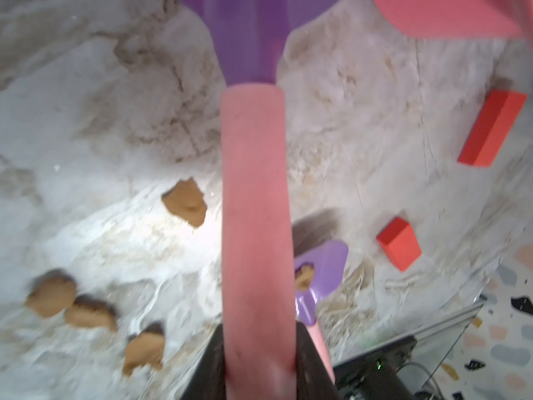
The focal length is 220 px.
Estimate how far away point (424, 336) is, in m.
0.41
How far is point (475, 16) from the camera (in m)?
0.09
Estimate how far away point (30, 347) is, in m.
0.14
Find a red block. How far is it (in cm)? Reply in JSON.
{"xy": [504, 102], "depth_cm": 18.9}
